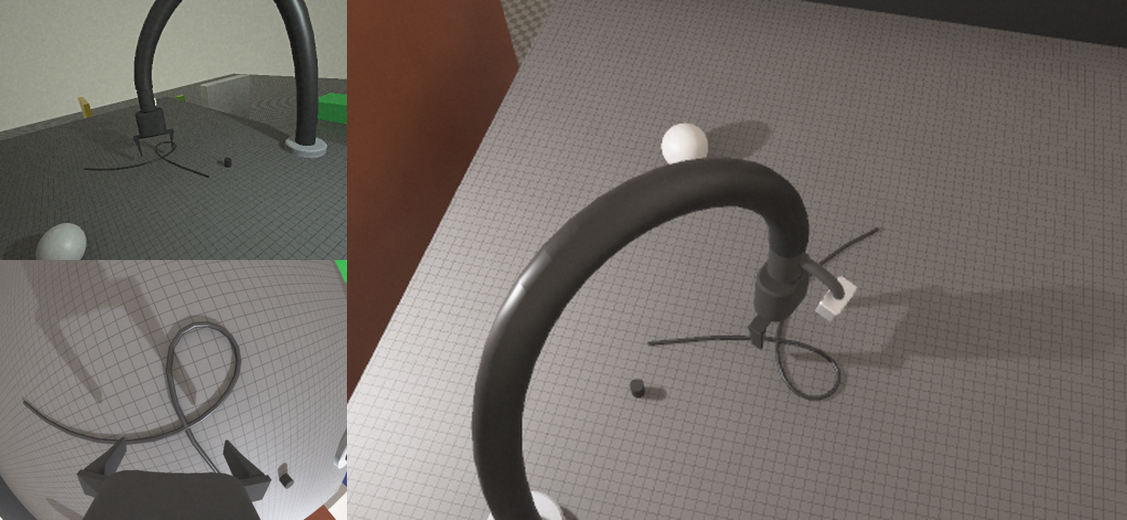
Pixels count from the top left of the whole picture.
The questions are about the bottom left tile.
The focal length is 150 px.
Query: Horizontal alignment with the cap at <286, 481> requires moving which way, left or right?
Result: Right.
